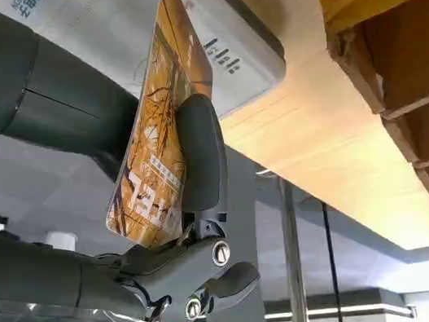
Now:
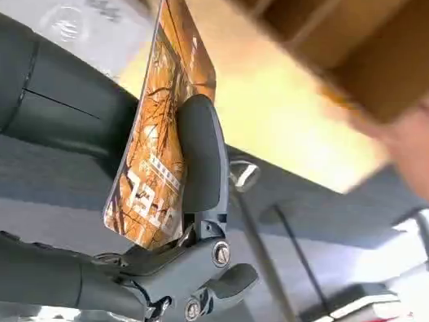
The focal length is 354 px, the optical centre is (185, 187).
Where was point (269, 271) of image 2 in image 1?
[294, 263]
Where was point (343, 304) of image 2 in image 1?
[355, 303]
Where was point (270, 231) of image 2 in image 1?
[307, 216]
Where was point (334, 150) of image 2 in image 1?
[418, 215]
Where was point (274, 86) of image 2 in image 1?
[382, 151]
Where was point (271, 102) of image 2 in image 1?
[370, 164]
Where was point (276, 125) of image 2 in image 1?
[365, 184]
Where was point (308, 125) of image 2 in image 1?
[401, 190]
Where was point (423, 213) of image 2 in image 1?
out of view
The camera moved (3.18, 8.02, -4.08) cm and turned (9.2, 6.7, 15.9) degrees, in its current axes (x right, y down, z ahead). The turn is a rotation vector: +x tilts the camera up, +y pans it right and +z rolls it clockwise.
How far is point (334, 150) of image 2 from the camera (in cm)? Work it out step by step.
Same point in image 1: (418, 215)
Lens distortion: small
Corrected for the turn = (418, 215) rotated by (-9.2, -6.7, -15.9) degrees = (372, 212)
Parallax in y = 212 - 150 = 62 px
Pixels from centre = 212 - 187 = 25 px
Depth = (focal length · move down - pixels from centre · move ahead) / parallax = (354 · 8.02 - 25 · (-4.08)) / 62 = (2839.08 - (-102)) / 62 = 2941.08 / 62 = 47.4 cm
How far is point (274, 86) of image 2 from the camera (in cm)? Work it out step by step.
Same point in image 1: (382, 151)
Lens distortion: small
Corrected for the turn = (382, 151) rotated by (-9.2, -6.7, -15.9) degrees = (321, 164)
Parallax in y = 164 - 86 = 78 px
Pixels from centre = 164 - 187 = -23 px
Depth = (focal length · move down - pixels from centre · move ahead) / parallax = (354 · 8.02 - (-23) · (-4.08)) / 78 = (2839.08 - 93.84) / 78 = 2745.24 / 78 = 35.2 cm
